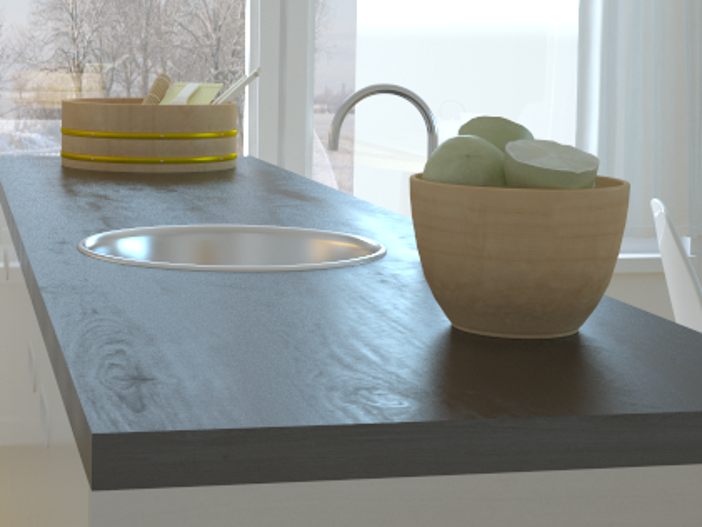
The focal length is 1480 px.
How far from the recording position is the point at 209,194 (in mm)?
2567

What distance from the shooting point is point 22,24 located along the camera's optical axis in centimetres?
434

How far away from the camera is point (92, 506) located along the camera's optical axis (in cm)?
101

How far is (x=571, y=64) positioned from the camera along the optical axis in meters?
4.83

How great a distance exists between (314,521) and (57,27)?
3541 millimetres

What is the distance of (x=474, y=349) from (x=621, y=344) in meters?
0.14

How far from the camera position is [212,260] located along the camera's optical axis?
210 centimetres

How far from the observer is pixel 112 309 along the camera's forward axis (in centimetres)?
146

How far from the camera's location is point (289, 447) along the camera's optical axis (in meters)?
1.05

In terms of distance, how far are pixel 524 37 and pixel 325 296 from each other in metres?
3.34

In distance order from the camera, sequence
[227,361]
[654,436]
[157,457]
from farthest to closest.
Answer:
1. [227,361]
2. [654,436]
3. [157,457]

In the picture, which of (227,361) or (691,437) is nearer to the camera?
(691,437)

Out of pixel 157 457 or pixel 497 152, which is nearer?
pixel 157 457

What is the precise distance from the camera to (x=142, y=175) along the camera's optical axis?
2882 mm

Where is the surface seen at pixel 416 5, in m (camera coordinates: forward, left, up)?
(4.66, -0.21, 0.82)

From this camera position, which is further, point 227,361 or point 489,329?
point 489,329

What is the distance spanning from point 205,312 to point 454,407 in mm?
415

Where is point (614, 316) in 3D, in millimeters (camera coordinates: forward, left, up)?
(1504, -261, -51)

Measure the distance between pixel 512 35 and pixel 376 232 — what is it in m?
2.79

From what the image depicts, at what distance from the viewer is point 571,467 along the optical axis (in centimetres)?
111

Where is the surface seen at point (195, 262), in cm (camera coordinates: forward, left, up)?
(209, 22, 0)

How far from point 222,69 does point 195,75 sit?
87 mm

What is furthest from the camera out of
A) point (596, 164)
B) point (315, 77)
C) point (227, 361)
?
point (315, 77)
